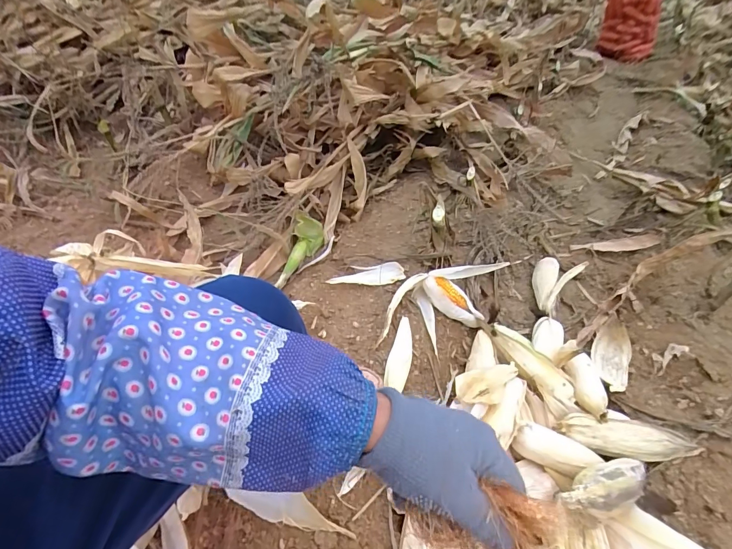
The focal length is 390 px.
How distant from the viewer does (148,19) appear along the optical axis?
2062 millimetres

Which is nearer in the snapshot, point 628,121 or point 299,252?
point 299,252

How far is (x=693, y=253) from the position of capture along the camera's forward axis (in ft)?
3.453

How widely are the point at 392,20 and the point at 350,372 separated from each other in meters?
1.768

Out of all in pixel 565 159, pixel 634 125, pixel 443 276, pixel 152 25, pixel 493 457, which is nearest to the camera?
pixel 493 457

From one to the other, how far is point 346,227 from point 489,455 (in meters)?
1.021

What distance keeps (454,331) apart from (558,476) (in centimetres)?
34.0

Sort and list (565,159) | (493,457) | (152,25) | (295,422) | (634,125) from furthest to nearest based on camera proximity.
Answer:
(152,25), (634,125), (565,159), (493,457), (295,422)

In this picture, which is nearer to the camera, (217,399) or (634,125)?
(217,399)

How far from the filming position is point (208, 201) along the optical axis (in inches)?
49.67

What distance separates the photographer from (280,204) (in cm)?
125.7

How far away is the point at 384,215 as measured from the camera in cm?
117.4

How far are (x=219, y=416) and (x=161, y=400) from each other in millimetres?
33

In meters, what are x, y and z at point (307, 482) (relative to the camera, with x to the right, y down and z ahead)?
(-0.034, 0.123, 0.229)

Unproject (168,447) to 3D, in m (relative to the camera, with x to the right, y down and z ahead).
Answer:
(-0.112, 0.099, 0.221)

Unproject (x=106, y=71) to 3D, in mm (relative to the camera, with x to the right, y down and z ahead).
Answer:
(-1094, -855, 1629)

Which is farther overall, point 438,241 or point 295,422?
point 438,241

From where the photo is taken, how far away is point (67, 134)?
148.1cm

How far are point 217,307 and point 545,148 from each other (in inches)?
51.18

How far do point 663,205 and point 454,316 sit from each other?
2.937 ft

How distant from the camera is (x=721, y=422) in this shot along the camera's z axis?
2.317ft

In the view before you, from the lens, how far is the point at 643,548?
0.551m

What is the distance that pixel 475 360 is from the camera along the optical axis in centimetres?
82.7
